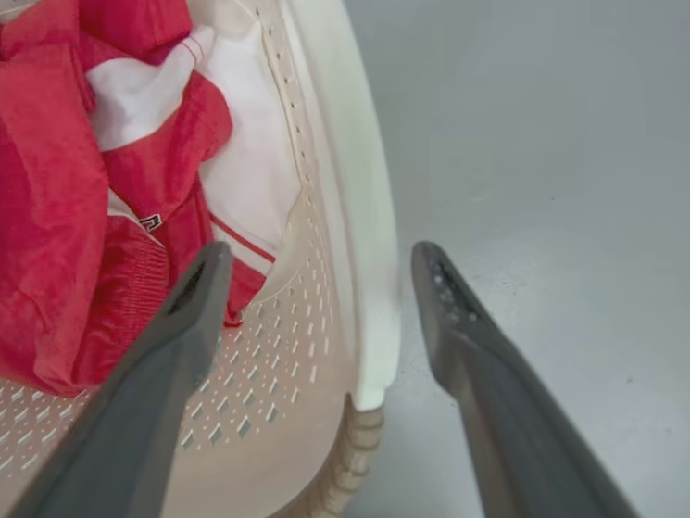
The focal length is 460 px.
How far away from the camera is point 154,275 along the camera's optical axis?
0.234 m

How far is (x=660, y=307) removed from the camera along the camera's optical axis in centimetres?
31.4

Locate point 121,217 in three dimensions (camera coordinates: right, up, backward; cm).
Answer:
(-11.6, 2.2, -22.6)

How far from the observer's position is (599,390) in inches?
12.83

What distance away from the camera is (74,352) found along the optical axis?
0.713 feet

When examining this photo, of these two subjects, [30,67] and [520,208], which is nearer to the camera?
[30,67]

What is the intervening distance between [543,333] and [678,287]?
0.307 feet

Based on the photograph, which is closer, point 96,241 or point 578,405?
point 96,241

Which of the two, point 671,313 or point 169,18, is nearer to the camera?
point 169,18

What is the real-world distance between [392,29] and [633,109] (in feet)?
0.503

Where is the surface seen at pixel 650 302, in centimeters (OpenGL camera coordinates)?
(20.0, -2.8, -31.3)

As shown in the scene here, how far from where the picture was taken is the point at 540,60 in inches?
10.38

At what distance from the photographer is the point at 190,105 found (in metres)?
0.229

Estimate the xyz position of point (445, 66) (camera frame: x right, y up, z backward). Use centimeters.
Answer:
(5.8, 11.3, -26.2)

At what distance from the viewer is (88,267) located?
0.211 meters

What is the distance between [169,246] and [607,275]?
0.892 ft

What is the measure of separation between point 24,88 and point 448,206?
0.234 metres

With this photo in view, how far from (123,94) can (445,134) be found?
0.594 ft

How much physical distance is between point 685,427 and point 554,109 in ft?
0.803

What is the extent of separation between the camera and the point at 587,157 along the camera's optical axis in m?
0.281

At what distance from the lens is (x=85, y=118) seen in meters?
0.204
